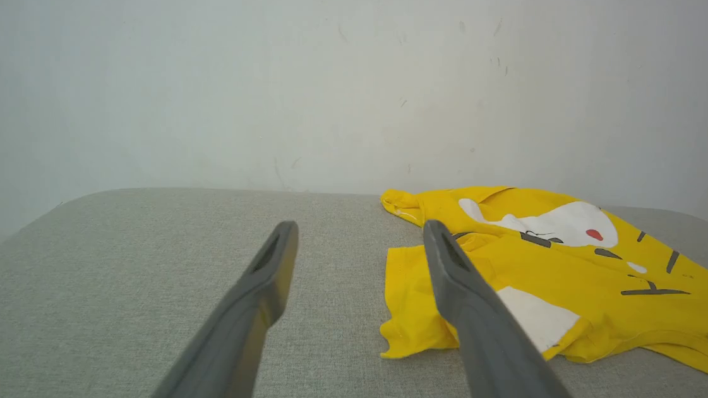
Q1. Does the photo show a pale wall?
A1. Yes

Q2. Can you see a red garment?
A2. No

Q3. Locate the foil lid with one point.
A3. I don't see the foil lid anywhere in the frame.

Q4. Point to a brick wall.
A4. This image doesn't seem to have a brick wall in it.

